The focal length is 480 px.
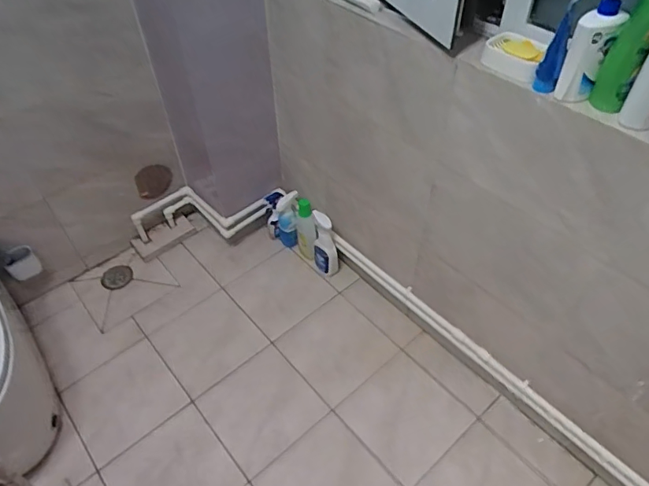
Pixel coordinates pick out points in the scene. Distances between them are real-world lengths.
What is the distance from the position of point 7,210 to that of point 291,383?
39.13 inches

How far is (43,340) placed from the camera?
1.536 metres

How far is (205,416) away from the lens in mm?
1417

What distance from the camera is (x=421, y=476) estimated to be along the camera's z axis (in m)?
1.275

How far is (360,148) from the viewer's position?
1470 millimetres

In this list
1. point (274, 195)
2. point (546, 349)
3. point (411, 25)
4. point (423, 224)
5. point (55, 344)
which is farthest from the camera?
point (274, 195)

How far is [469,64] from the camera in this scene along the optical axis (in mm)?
987

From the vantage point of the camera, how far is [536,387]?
1261 mm

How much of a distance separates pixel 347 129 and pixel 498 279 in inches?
23.98

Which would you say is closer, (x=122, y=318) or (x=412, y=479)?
(x=412, y=479)

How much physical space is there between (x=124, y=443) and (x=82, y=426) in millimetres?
145

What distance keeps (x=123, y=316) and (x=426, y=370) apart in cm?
101.5

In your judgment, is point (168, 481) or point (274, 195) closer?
point (168, 481)

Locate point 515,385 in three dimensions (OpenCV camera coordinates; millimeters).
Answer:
(514, 385, 1301)

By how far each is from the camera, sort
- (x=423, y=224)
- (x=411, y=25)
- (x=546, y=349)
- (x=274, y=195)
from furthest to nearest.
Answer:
(x=274, y=195) → (x=423, y=224) → (x=546, y=349) → (x=411, y=25)

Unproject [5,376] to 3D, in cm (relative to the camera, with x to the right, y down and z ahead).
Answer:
(-82.5, 34.5, 124.8)

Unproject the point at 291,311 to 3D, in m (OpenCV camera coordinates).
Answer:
(-0.113, 0.237, 1.665)

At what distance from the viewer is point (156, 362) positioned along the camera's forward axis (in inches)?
60.61

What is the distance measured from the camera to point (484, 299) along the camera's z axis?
132.9 cm

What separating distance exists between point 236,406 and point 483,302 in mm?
776

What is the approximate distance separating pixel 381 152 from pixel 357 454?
0.847 m

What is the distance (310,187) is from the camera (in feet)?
5.492

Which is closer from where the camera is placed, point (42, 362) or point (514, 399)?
point (514, 399)
